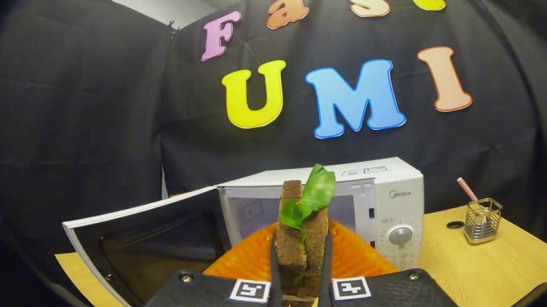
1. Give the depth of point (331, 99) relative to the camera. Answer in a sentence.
Looking through the camera, point (331, 99) is about 741 millimeters away.
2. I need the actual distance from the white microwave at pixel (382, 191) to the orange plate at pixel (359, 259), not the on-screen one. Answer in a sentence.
The real-world distance between the white microwave at pixel (382, 191) and the orange plate at pixel (359, 259) is approximately 228 millimeters.
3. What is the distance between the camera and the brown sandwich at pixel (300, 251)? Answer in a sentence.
From the viewpoint of this photo, the brown sandwich at pixel (300, 251) is 105 millimeters away.
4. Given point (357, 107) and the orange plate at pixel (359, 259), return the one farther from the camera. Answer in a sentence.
Looking at point (357, 107) and the orange plate at pixel (359, 259), the one further back is point (357, 107).
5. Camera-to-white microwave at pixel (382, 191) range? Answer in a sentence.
The white microwave at pixel (382, 191) is at a depth of 285 millimeters.
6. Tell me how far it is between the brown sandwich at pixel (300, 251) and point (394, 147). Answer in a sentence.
The brown sandwich at pixel (300, 251) and point (394, 147) sit about 670 millimeters from each other.
